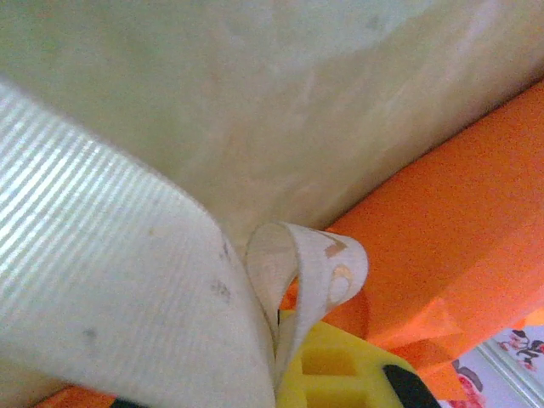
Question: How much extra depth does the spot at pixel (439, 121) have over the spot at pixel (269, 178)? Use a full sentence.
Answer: The range offset of the spot at pixel (439, 121) beyond the spot at pixel (269, 178) is 4.9 centimeters.

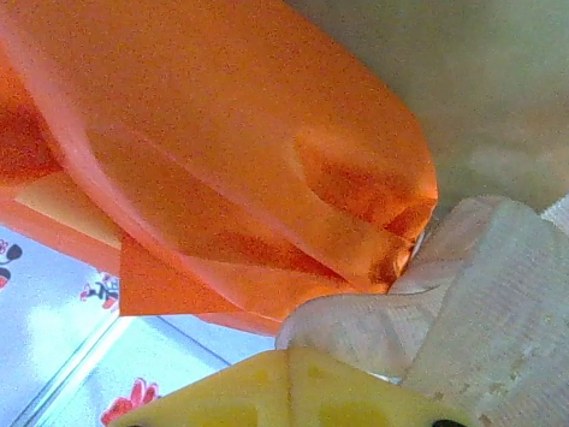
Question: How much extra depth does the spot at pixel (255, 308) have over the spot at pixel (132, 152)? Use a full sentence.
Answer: The range offset of the spot at pixel (255, 308) beyond the spot at pixel (132, 152) is 2.7 centimeters.

